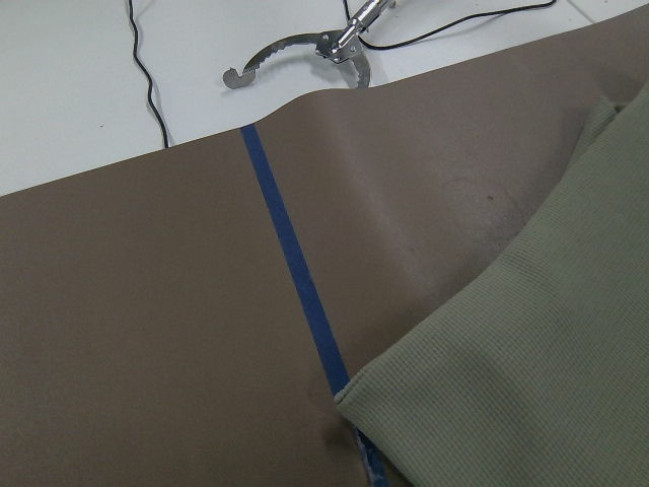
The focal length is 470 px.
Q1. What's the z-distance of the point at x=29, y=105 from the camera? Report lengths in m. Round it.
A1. 0.51 metres

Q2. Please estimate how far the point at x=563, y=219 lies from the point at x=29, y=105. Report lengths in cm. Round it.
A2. 54 centimetres

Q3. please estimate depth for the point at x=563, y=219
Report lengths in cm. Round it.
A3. 27 centimetres

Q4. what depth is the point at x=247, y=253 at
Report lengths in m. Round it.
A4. 0.27 metres

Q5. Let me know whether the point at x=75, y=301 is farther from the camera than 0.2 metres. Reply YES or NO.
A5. YES

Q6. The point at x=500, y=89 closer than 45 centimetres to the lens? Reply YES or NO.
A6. YES

